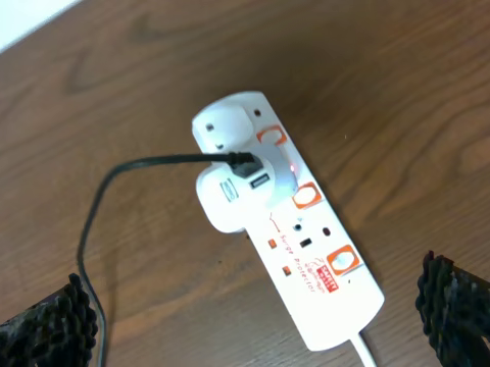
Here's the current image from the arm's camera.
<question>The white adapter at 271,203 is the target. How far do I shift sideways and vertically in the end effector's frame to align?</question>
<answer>To line the gripper up with the white adapter at 271,203 in its own frame, it should move 1.8 centimetres right and 3.6 centimetres down.</answer>
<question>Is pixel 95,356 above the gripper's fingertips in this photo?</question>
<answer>No.</answer>
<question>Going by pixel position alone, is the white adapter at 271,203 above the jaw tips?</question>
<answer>Yes.</answer>
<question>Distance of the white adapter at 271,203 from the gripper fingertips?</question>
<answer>Distance from the claw tips to the white adapter at 271,203 is estimated at 13.3 centimetres.</answer>
